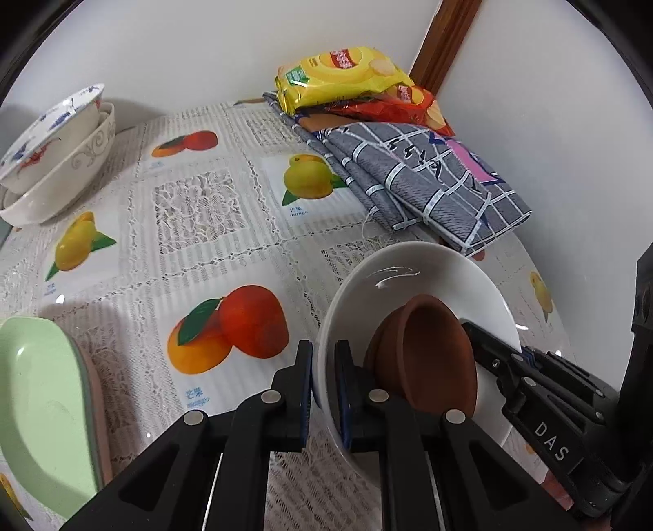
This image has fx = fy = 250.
What is the depth value of the spot at <139, 143>?
A. 40.0 cm
B. 12.4 cm
C. 22.3 cm
D. 6.9 cm
-> C
the spot at <303, 83> or the spot at <443, 289> nearer to camera
A. the spot at <443, 289>
B. the spot at <303, 83>
-> A
For this image, is the spot at <142, 241> less than 31 cm away from the camera?
A. No
B. Yes
-> B
Tell me the distance from the camera to the spot at <457, 99>.
A. 20.4 cm
B. 37.6 cm
-> B
